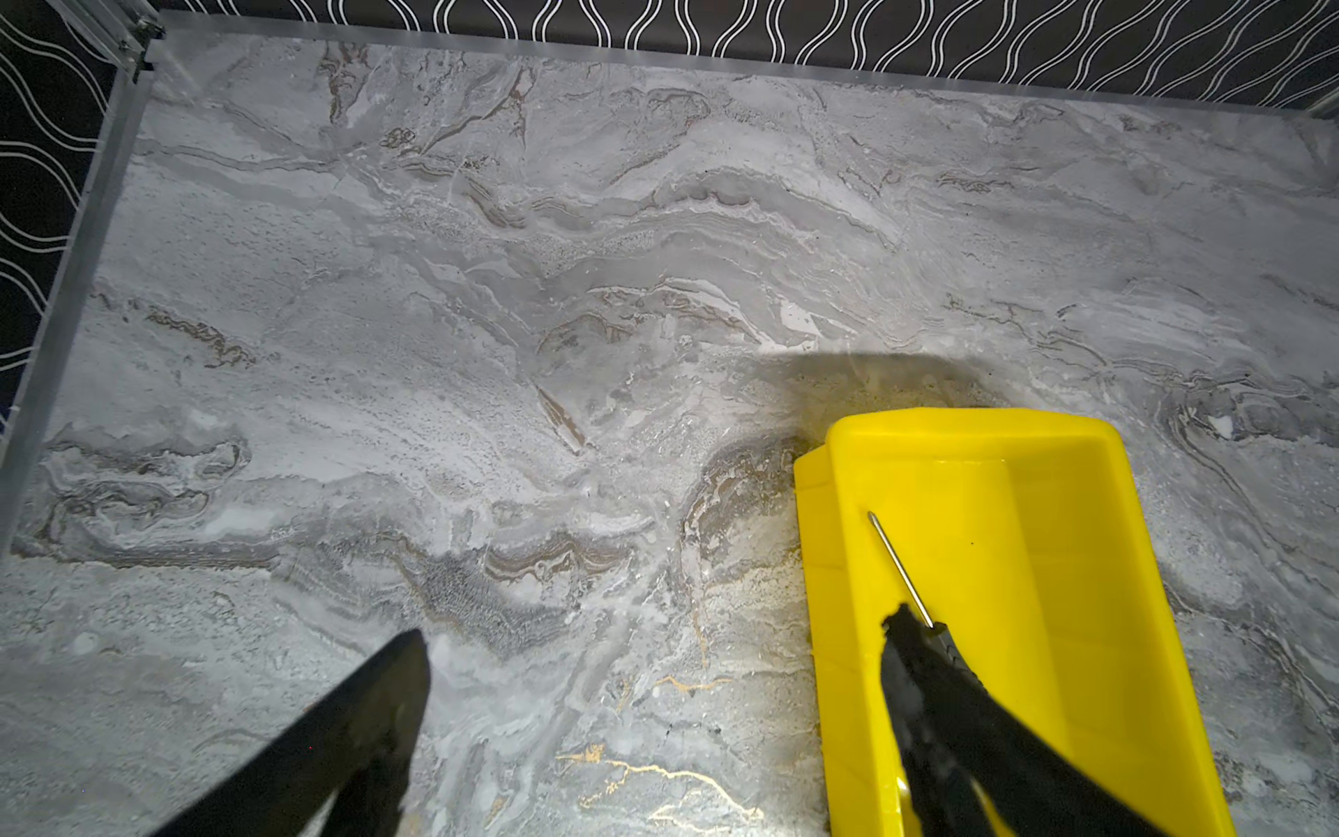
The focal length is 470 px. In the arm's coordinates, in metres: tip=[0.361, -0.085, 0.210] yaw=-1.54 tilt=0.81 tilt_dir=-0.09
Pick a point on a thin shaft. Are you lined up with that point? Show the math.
Thin shaft: at (899, 565)
Where the gripper would land if lowered vertically: (620, 607)
Gap right in the picture ≈ 0.178 m
Gap up in the picture ≈ 0.023 m
Picture right, in the arm's axes = (cos(yaw), sin(yaw)) = (cos(-1.54), sin(-1.54)) = (0.031, -1.000)
Picture up, in the arm's axes = (-sin(yaw), cos(yaw)) = (1.000, 0.031)
Move = gap right × picture right + gap up × picture up = 0.178 × (0.031, -1.000) + 0.023 × (1.000, 0.031) = (0.029, -0.177) m
Target = tip + move = (0.361, -0.085) + (0.029, -0.177) = (0.390, -0.262) m
Distance to move = √(0.029² + (-0.177)²) = 0.179 m
Lined up (within 0.02 m)? 0.179 ≥ 0.02, so no
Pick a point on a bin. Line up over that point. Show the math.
Bin: at (1051, 507)
Where the gripper would land if lowered vertically: (620, 607)
Gap right in the picture ≈ 0.278 m
Gap up in the picture ≈ 0.055 m
Picture right, in the arm's axes = (cos(yaw), sin(yaw)) = (cos(-1.54), sin(-1.54)) = (0.031, -1.000)
Picture up, in the arm's axes = (-sin(yaw), cos(yaw)) = (1.000, 0.031)
Move = gap right × picture right + gap up × picture up = 0.278 × (0.031, -1.000) + 0.055 × (1.000, 0.031) = (0.064, -0.276) m
Target = tip + move = (0.361, -0.085) + (0.064, -0.276) = (0.425, -0.361) m
Distance to move = √(0.064² + (-0.276)²) = 0.283 m
Lined up before the move (within 0.02 m)? 0.283 ≥ 0.02, so no
